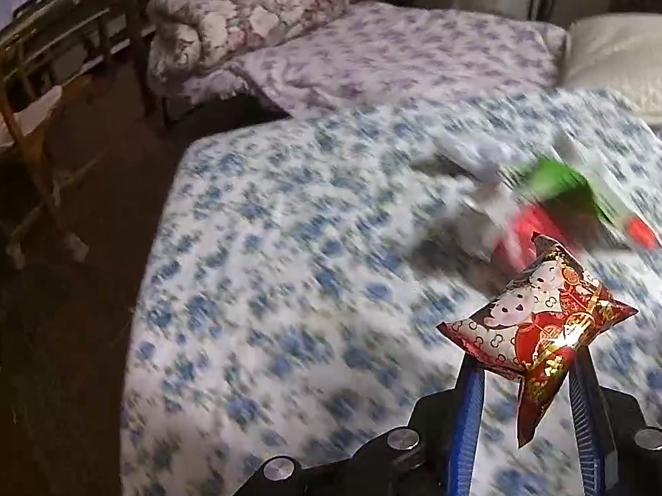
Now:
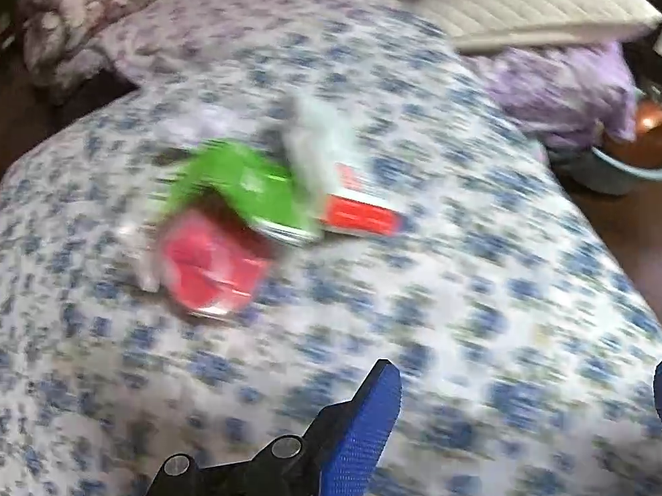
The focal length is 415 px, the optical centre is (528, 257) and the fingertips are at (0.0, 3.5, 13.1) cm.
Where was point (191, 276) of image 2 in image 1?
[530, 251]
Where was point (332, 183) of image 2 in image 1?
[628, 206]
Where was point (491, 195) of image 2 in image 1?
out of view
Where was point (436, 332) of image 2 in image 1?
out of view
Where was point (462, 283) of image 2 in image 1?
out of view
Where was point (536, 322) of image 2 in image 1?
out of view
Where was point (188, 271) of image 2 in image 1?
[527, 248]
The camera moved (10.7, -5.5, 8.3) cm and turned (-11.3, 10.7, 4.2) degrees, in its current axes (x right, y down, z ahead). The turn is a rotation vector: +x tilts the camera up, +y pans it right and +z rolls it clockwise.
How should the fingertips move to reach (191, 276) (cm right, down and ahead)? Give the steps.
Same point in image 1: (530, 251)
Lens distortion: too large to triangulate
Depth ≈ 14.0 cm
Right of the camera ≈ -15.1 cm
Down from the camera ≈ 0.8 cm
From the fingertips = (right, down, depth) - fingertips = (-15.1, 0.8, 14.0) - (0.0, 3.5, 13.1) = (-15.1, -2.7, 0.9) cm
Between the fingers? no
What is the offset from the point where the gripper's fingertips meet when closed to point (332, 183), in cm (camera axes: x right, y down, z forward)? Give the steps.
Same point in image 1: (628, 206)
Lens distortion: too large to triangulate
Depth ≈ 18.3 cm
Right of the camera ≈ -9.5 cm
Down from the camera ≈ -3.6 cm
From the fingertips = (right, down, depth) - fingertips = (-9.5, -3.6, 18.3) - (0.0, 3.5, 13.1) = (-9.5, -7.1, 5.2) cm
Between the fingers? no
